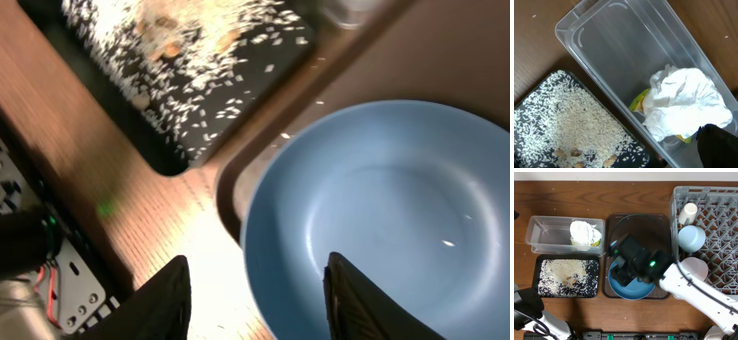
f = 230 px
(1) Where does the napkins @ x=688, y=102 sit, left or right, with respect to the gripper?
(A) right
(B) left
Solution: (A)
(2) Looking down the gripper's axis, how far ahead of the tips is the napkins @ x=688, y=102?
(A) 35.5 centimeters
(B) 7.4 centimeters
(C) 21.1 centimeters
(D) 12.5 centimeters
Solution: (C)
